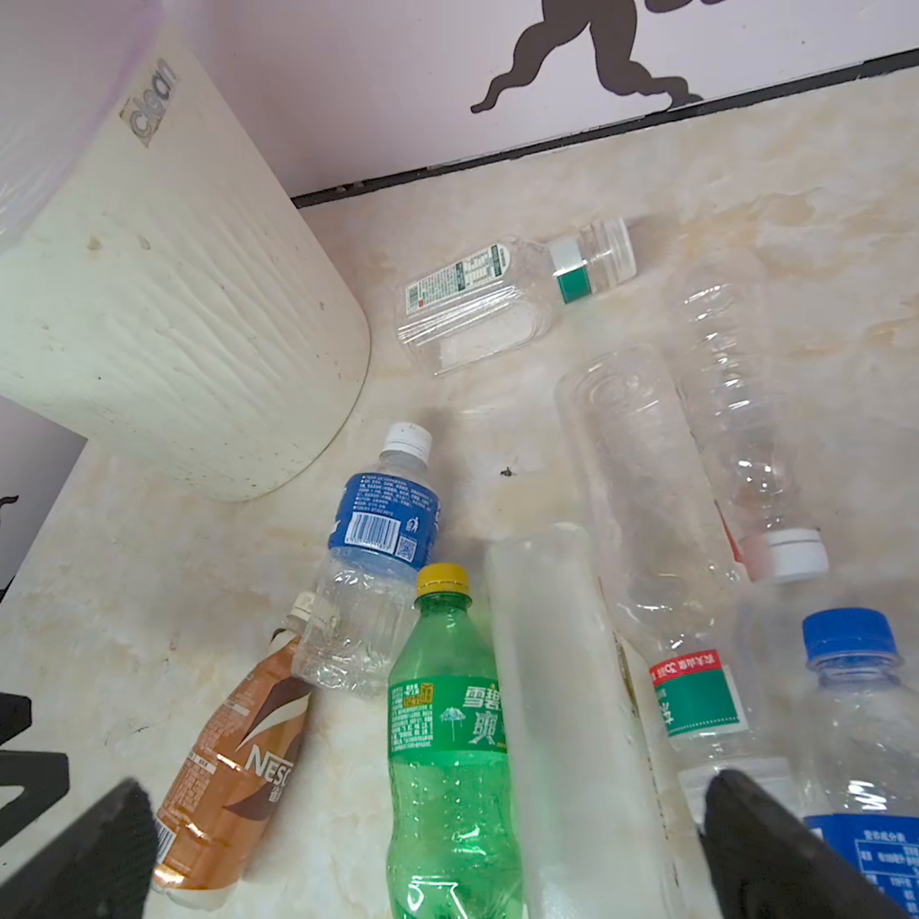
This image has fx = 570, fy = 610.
On which side, left or right, of the fingers is the green bottle @ column 453, row 850?
right
On which side, left or right, of the fingers is the blue-labelled bottle @ column 892, row 779?
right
After going 3.8cm forward, am I still short of the blue-labelled bottle @ column 892, row 779?
yes
How far would my fingertips travel in a straight line to get to the green-and-white label @ column 442, row 712?
around 17.9cm
how far is the green bottle @ column 453, row 850 in front of gripper along the direction its pointing
around 8.9cm
In the wrist camera, up or down from the end effector centerline, how far is the green bottle @ column 453, row 850?
down: 15.4cm
